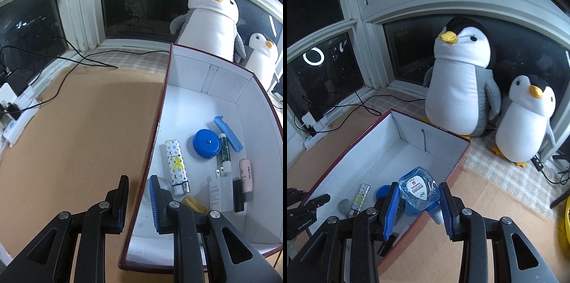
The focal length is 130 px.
[INFO] the grey ball at pixel (344, 205) depth (from camera): 9.5 inches.
[INFO] straight-line distance the grey ball at pixel (344, 205) to the point at (512, 168): 16.4 inches.
[INFO] measured distance the point at (344, 217) to the point at (532, 148): 17.9 inches.
[INFO] direct distance the point at (351, 121)–the point at (351, 190): 11.1 inches.
[INFO] farther item, the point at (351, 121) vs the point at (403, 208): The point at (351, 121).
[INFO] the point at (351, 190) depth from viewpoint: 10.6 inches.
[INFO] the point at (532, 148) depth: 9.2 inches.
